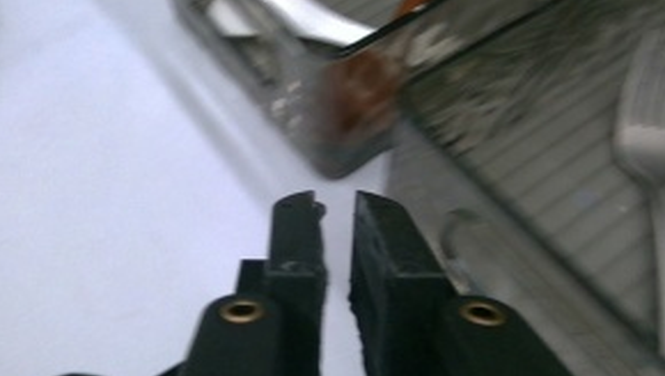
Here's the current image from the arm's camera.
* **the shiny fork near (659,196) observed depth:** 21.6 centimetres
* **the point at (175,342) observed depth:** 18.4 centimetres
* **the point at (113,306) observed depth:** 19.2 centimetres
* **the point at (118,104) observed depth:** 24.6 centimetres
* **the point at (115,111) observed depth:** 24.3 centimetres
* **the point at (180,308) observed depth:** 19.1 centimetres
